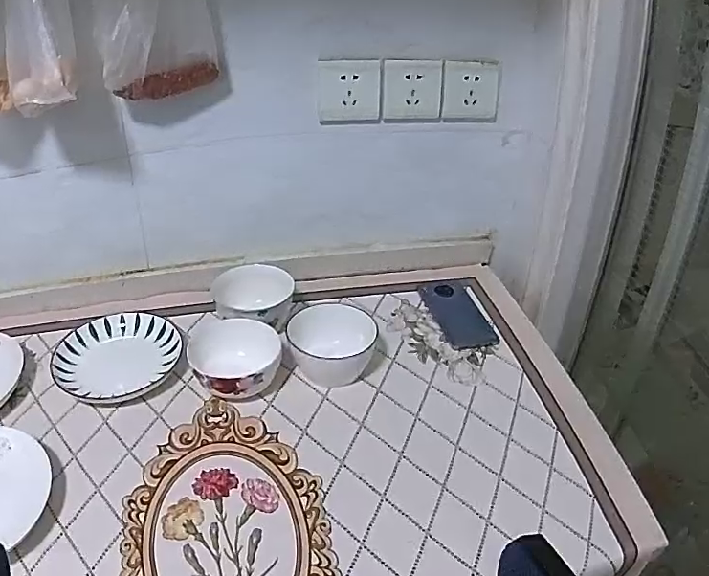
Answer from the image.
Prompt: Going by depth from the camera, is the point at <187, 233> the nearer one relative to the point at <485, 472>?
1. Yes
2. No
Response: 2

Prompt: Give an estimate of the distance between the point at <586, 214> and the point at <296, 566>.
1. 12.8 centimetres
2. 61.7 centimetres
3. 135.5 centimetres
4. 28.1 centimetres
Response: 2

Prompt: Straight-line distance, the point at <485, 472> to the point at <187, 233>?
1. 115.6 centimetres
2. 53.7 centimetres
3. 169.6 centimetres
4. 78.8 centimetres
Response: 2

